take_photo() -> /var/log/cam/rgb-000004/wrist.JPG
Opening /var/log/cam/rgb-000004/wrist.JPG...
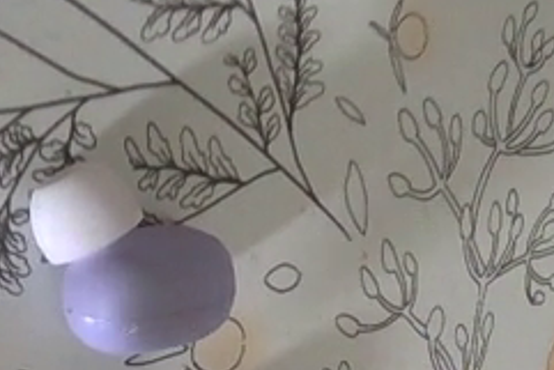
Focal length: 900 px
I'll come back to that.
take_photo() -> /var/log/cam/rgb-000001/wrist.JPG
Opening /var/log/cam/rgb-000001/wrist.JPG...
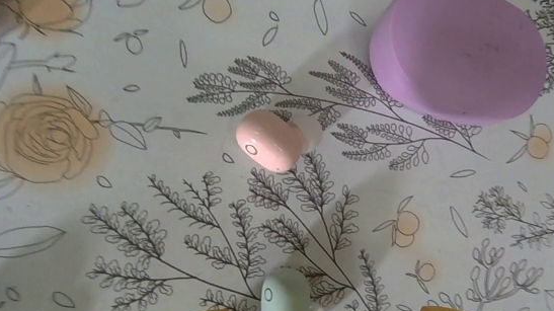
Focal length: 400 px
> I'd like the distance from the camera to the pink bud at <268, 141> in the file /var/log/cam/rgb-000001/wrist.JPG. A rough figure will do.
Somewhere near 12 centimetres.
